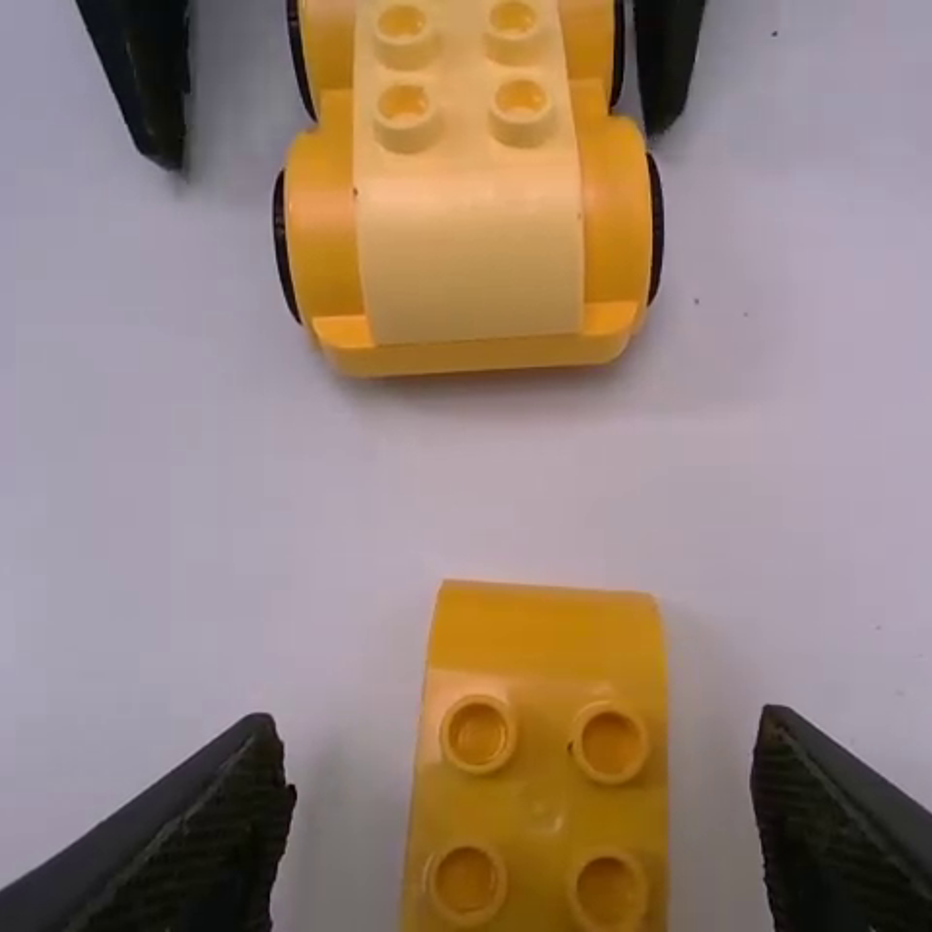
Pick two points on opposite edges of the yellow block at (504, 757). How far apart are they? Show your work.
Actual span ~ 3.1 cm
Opposite edges: (416, 757), (666, 757)
Span in pixels = 666 - 416 = 250 px
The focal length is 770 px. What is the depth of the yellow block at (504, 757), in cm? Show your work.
Depth = focal length * actual span / span in pixels = 770 * 3.1 / 250 = 9.5 cm
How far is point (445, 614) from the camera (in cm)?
10.3
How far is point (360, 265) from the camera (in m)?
0.110
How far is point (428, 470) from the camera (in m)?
0.132
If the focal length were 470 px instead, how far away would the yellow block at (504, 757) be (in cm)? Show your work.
Depth = focal length * actual span / span in pixels = 470 * 3.1 / 250 = 5.8 cm
